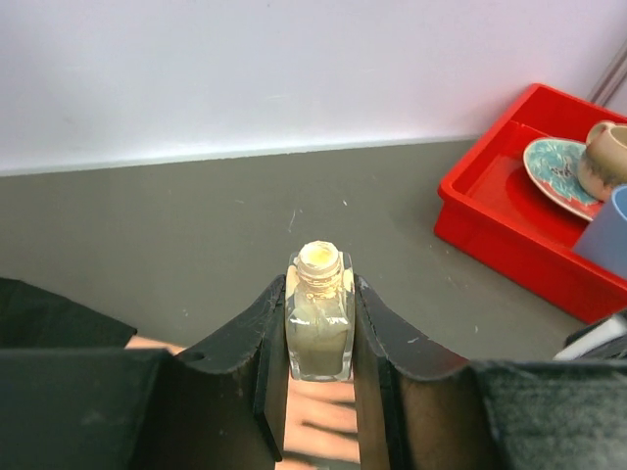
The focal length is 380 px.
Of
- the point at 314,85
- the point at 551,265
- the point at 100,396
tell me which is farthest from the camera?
the point at 314,85

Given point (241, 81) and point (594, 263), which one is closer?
point (594, 263)

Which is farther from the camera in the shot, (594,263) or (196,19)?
(196,19)

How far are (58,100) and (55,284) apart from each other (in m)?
0.232

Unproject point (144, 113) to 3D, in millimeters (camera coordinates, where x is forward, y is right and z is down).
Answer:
(497, -228, -161)

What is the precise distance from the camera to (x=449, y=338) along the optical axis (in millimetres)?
388

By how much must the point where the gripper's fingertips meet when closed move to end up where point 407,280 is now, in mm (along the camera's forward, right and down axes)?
(283, 99, 32)

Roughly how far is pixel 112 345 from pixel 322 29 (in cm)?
43.9

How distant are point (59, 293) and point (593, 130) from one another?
2.520ft

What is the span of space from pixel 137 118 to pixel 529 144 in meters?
0.646

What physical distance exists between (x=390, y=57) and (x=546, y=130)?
363 millimetres

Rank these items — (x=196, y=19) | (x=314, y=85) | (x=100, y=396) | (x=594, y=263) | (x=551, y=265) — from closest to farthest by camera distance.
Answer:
1. (x=100, y=396)
2. (x=594, y=263)
3. (x=551, y=265)
4. (x=196, y=19)
5. (x=314, y=85)

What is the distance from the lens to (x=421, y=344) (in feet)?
0.278

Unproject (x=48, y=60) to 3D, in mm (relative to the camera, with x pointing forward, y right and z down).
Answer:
(422, -301, -196)

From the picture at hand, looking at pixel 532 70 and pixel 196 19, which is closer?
pixel 196 19

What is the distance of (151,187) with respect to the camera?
48.3cm

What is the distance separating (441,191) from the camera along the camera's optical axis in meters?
0.432

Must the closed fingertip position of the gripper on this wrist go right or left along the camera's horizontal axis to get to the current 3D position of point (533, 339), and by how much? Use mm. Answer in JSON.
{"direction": "right", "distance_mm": 226}

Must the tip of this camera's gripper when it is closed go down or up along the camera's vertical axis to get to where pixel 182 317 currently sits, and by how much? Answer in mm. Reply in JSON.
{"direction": "down", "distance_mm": 59}

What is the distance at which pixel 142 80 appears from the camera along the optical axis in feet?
1.535

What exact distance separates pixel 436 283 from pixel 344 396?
0.613 ft

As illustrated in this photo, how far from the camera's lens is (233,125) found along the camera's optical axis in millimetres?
552

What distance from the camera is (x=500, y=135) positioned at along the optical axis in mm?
582

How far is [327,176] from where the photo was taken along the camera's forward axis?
0.544 meters

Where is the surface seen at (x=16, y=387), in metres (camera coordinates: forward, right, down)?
(0.032, -0.026, 0.013)

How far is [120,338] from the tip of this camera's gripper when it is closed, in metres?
0.217

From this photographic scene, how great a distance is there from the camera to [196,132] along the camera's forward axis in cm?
54.1
